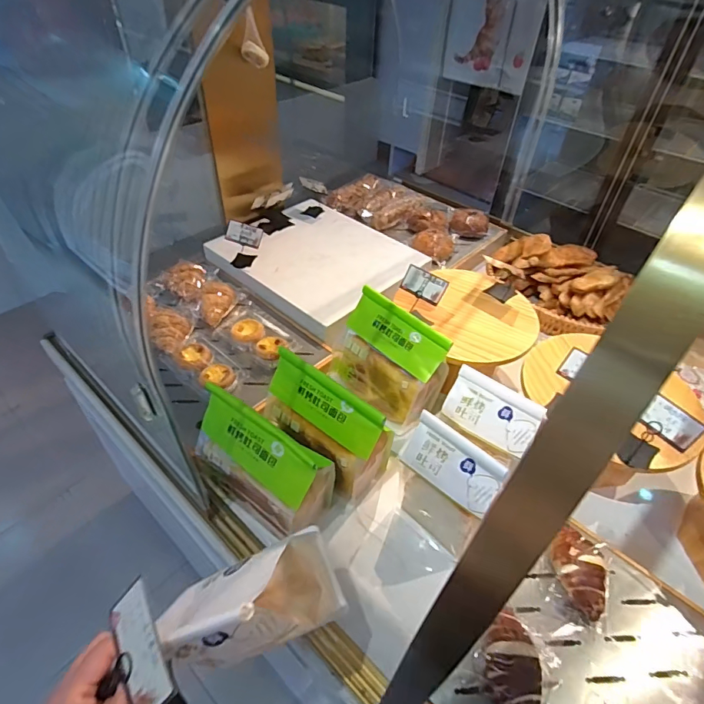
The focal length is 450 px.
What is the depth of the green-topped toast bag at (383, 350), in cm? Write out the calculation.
Edges: (346, 325), (441, 388)
Real size ≈ 21.9 cm
Size in the image = √((441 − 346)² + (388 − 325)²) = 114 px
Depth = focal length × real size ÷ size in the image = 450 × 21.9 ÷ 114 = 86.4 cm
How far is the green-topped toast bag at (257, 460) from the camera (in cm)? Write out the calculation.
Edges: (201, 422), (328, 508)
Real size ≈ 23.0 cm
Size in the image = √((328 − 201)² + (508 − 422)²) = 153 px
Depth = focal length × real size ÷ size in the image = 450 × 23.0 ÷ 153 = 67.6 cm
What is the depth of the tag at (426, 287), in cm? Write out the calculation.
Edges: (403, 276), (443, 295)
Real size ≈ 8.2 cm
Size in the image = √((443 − 403)² + (295 − 276)²) = 44 px
Depth = focal length × real size ÷ size in the image = 450 × 8.2 ÷ 44 = 83.9 cm
